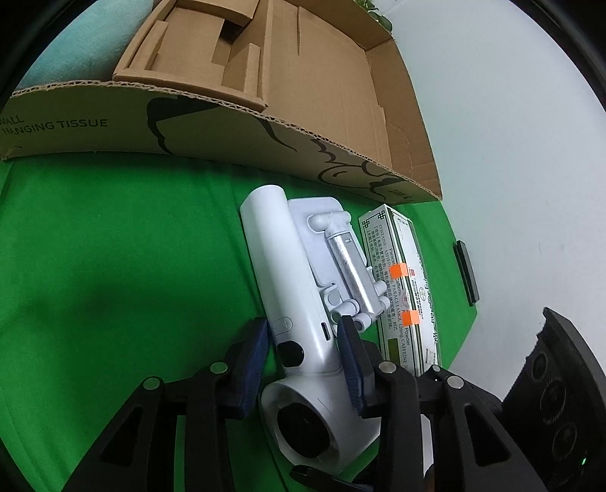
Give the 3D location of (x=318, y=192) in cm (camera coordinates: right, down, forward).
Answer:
(1.4, -6.0, 20.3)

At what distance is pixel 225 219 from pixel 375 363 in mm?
117

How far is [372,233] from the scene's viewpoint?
0.220 meters

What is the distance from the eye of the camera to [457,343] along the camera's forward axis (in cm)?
34.1

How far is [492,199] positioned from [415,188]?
51.3 centimetres

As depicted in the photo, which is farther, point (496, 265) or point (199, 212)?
point (496, 265)

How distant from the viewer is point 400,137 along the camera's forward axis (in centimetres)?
29.1

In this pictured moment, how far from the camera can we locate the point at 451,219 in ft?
1.939

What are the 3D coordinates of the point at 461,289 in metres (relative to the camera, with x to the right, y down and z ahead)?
(0.368, 0.069, 0.445)

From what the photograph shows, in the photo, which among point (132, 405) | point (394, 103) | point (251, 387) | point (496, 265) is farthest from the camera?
point (496, 265)

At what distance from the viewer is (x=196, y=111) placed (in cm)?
8.5

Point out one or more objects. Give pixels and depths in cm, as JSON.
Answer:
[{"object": "green-and-white medicine carton", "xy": [409, 288], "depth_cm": 18.7}, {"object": "green cloth", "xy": [114, 246], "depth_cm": 9.2}, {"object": "open cardboard box", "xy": [341, 114], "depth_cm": 24.1}, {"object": "white handheld appliance", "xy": [288, 273], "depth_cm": 12.1}, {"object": "folded white phone stand", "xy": [337, 257], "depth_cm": 16.6}]

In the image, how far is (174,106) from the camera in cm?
7.7

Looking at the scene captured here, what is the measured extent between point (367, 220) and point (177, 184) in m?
0.176

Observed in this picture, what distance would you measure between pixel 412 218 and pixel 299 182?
0.759 ft

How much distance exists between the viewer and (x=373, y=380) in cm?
7.4

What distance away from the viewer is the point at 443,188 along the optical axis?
601mm

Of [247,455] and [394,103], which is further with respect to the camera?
[394,103]
